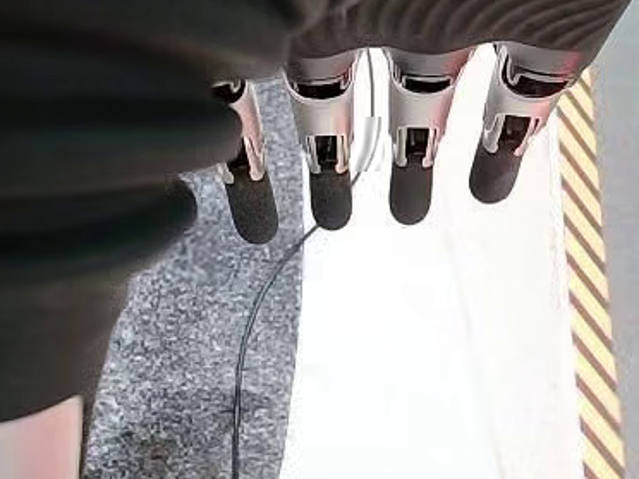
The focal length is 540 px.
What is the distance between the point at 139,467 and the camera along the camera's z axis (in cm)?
51.9

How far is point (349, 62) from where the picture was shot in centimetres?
13.4

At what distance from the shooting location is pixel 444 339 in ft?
2.358

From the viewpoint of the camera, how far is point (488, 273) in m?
0.788

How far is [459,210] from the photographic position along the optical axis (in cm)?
80.6

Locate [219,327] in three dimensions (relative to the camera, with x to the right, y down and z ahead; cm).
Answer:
(-11.0, 9.7, 59.9)

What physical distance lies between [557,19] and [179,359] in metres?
0.537

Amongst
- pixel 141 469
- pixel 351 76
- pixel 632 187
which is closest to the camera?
pixel 351 76

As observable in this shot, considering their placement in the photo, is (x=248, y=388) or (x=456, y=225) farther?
(x=456, y=225)

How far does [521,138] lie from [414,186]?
0.174 ft

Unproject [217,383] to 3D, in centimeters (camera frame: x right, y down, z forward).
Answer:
(-11.0, 15.5, 57.7)

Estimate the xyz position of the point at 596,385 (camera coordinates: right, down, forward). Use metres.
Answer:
(0.435, 0.226, 0.801)

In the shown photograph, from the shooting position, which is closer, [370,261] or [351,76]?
[351,76]

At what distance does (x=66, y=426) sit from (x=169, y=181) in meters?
0.030

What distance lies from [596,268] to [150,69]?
3.163ft

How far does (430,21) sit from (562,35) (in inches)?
1.06

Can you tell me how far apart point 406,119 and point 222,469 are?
1.586ft

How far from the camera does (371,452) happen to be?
62.0cm

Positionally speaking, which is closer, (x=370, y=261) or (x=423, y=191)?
(x=423, y=191)

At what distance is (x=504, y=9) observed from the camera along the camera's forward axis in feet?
0.287

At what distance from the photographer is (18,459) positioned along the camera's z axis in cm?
5.8

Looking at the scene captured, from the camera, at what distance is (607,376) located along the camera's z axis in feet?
2.677

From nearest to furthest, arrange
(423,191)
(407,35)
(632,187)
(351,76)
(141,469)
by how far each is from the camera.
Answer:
(407,35) < (351,76) < (423,191) < (141,469) < (632,187)
